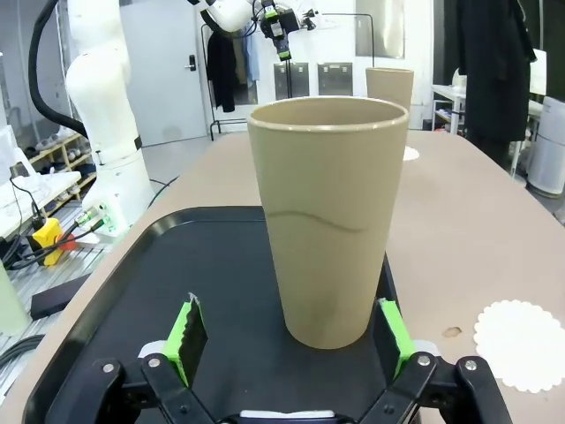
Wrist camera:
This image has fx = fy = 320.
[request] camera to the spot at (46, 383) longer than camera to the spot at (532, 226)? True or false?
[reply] false
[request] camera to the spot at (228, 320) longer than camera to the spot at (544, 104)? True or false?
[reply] false
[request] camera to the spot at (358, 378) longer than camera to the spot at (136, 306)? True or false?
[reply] false
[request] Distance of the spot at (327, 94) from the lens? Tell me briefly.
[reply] About 3586 mm.
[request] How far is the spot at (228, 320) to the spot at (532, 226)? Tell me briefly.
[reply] Around 378 mm.
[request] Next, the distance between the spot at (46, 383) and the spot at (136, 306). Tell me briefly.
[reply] About 111 mm, straight-line.
